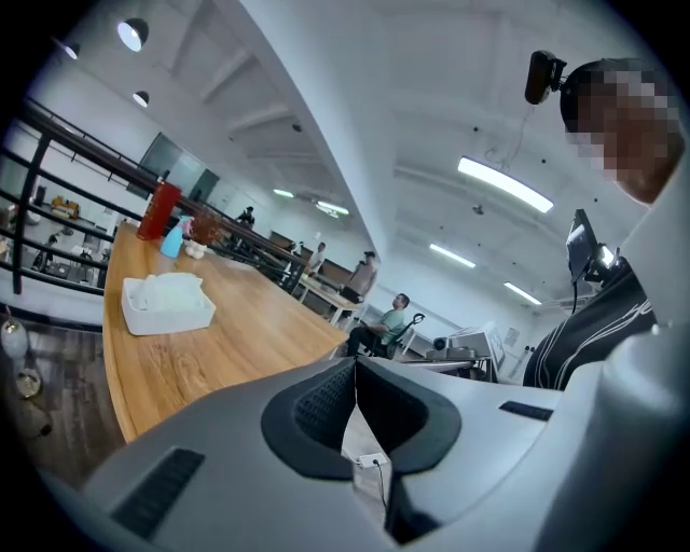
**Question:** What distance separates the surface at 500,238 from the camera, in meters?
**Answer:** 2.85

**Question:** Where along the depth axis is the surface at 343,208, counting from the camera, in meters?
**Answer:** 4.78

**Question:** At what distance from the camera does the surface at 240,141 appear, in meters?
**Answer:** 3.80

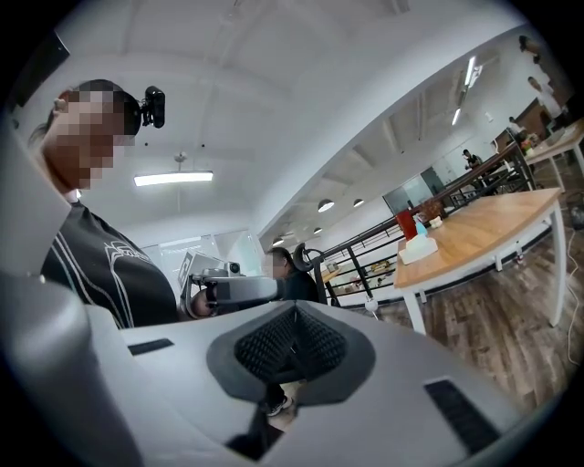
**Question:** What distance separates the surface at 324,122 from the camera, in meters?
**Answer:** 1.81

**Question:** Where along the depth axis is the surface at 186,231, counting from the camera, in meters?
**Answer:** 2.58

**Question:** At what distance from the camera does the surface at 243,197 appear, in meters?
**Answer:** 3.67

